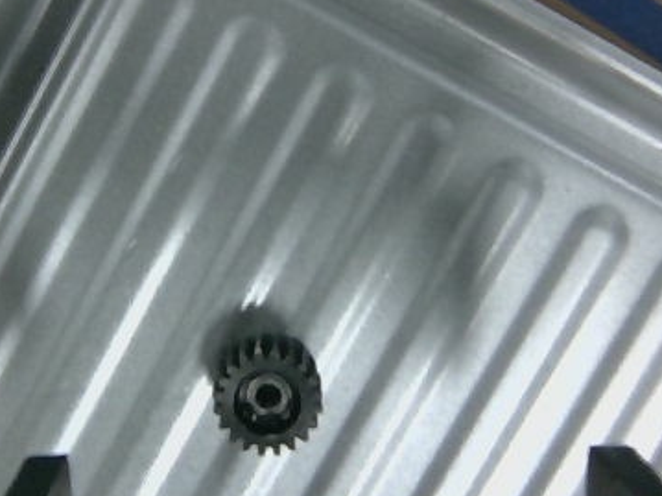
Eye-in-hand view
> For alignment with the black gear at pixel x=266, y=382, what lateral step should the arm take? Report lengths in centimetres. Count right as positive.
-1
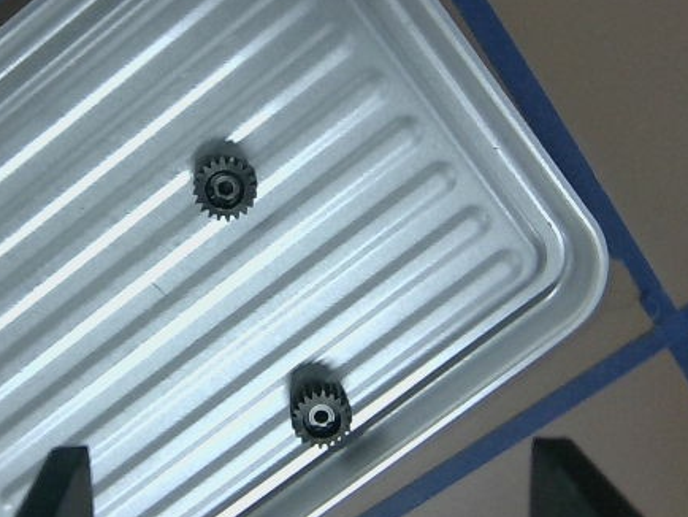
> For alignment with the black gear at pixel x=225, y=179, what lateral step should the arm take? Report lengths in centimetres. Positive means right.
-2
